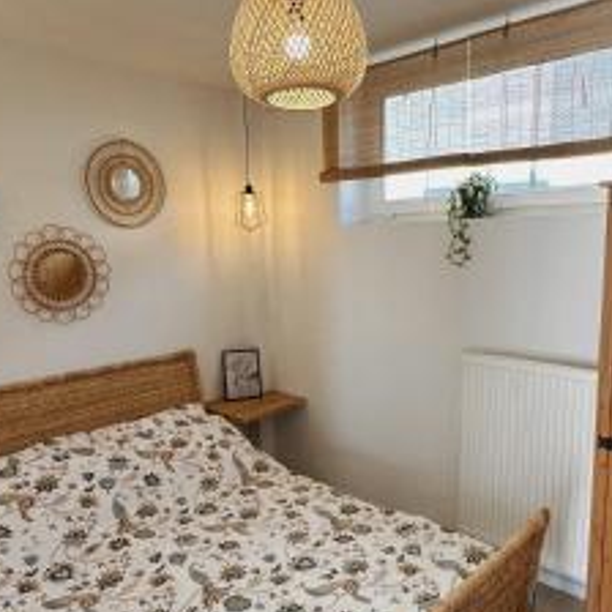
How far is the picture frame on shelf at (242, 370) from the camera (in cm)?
343.2
